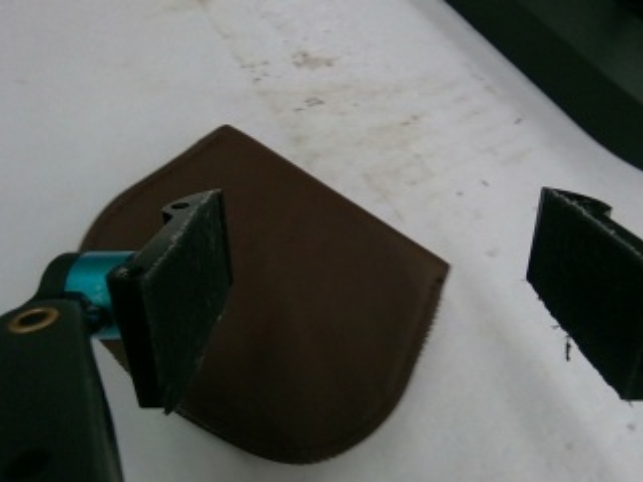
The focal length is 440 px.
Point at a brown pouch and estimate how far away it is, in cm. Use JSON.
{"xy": [320, 334], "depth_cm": 15.0}
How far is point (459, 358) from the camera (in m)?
0.157
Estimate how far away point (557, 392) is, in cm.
15.6
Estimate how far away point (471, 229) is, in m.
0.187
